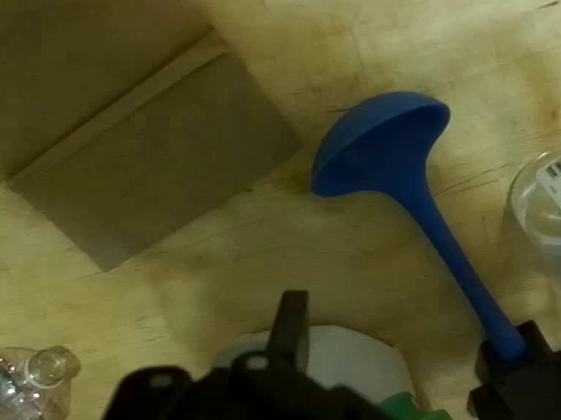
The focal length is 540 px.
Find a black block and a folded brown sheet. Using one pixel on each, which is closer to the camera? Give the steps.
Black block: pixel (535, 396), depth ≈ 37.4 cm
Folded brown sheet: pixel (159, 162), depth ≈ 32.9 cm
Compare the depths: 32.9 < 37.4
Answer: folded brown sheet
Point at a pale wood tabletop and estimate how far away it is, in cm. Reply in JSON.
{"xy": [221, 294], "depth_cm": 38.4}
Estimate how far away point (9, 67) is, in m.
0.300
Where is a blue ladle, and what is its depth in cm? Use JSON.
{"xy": [429, 217], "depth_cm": 33.6}
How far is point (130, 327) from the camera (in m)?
0.399
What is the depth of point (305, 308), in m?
0.147
